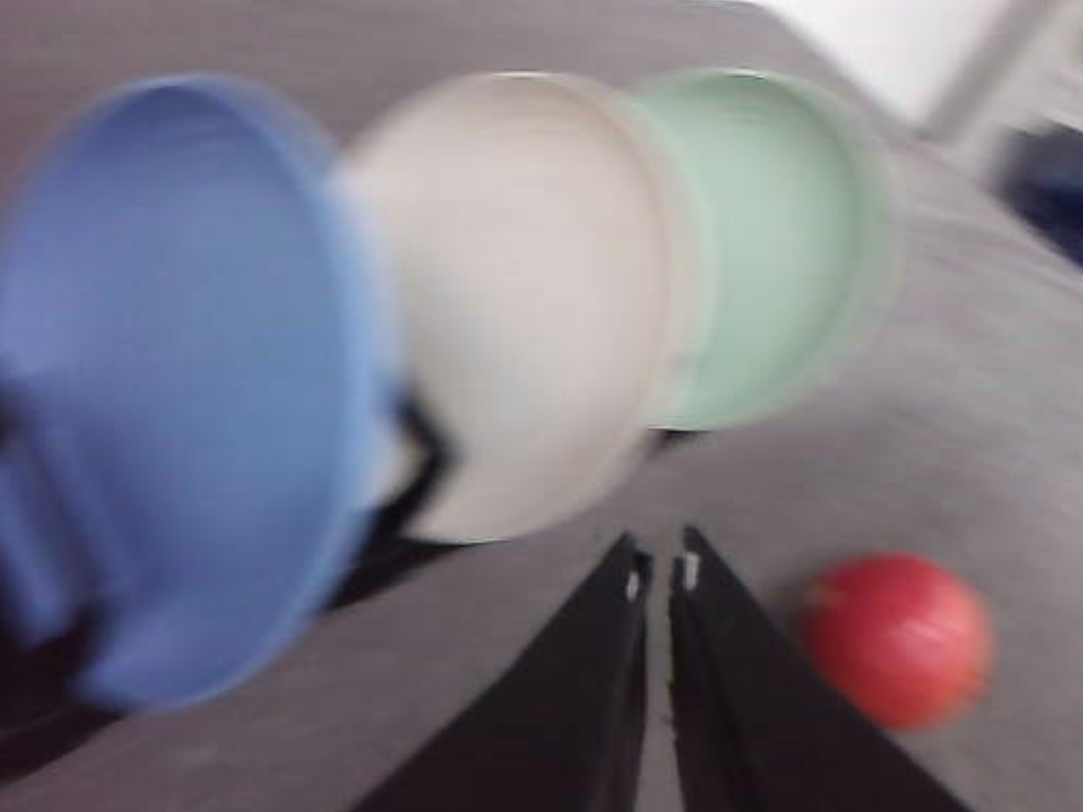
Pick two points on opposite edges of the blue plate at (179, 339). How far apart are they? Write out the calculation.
Physical size ≈ 20.3 cm
Opposite edges: (176, 78), (185, 701)
Size in pixels = sqrt((185 - 176)^2 + (701 - 78)^2) = 623 px
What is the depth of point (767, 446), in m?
0.593
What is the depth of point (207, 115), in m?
0.333
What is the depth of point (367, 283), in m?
0.288
